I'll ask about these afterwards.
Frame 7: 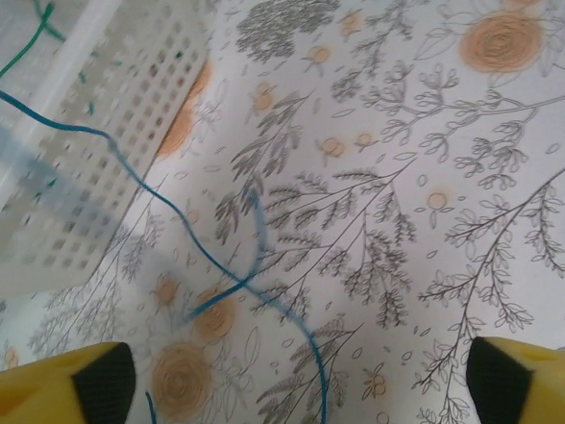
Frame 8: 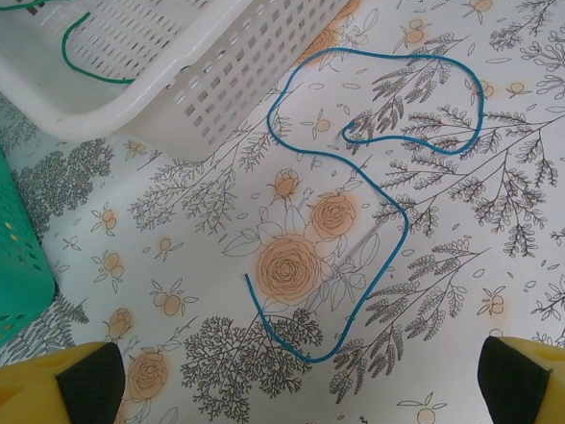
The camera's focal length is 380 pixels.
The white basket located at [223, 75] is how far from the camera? approx. 20.8 centimeters
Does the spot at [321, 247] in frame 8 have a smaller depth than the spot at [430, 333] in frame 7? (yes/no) no
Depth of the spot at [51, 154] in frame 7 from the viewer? approx. 18.1 centimeters
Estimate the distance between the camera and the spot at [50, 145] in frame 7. approx. 17.6 centimeters
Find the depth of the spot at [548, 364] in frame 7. approx. 7.2 centimeters
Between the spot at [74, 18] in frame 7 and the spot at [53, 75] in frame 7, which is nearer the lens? the spot at [53, 75] in frame 7
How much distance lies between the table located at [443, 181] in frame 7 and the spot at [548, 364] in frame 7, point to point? approx. 13.1 centimeters
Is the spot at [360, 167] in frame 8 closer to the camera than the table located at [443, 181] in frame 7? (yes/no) no
